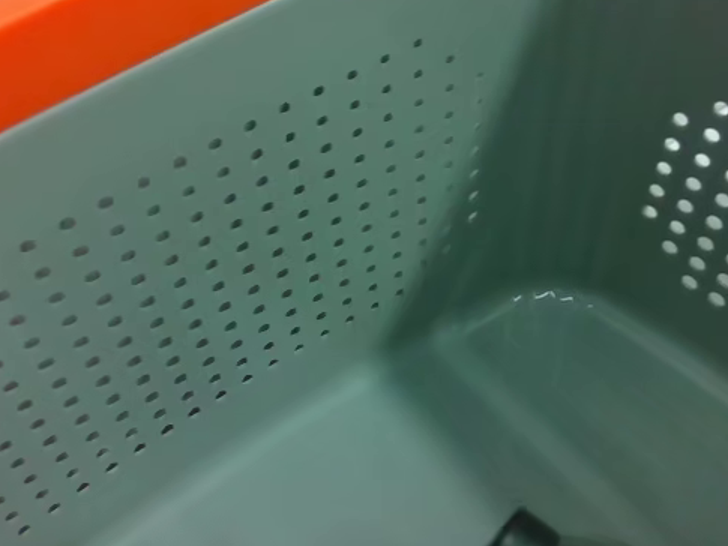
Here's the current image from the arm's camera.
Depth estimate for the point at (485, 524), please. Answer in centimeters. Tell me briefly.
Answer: Looks like 30.3 centimetres.
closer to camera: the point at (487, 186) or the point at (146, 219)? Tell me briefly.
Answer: The point at (146, 219).
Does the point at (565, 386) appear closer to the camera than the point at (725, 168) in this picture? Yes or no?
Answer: no
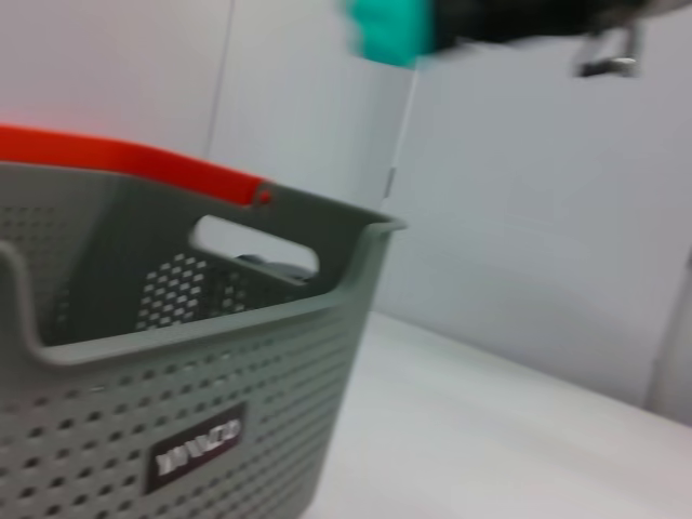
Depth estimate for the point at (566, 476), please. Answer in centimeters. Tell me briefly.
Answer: Looks like 57.1 centimetres.
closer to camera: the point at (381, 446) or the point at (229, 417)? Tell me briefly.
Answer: The point at (229, 417).
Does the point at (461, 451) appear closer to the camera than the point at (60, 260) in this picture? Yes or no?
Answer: no
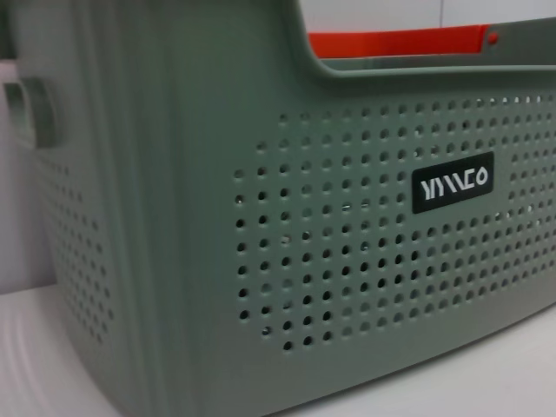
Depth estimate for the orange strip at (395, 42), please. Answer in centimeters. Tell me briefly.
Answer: Looks like 51.5 centimetres.
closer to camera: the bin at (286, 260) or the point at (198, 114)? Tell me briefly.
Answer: The point at (198, 114).
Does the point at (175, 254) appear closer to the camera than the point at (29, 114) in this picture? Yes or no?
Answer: yes
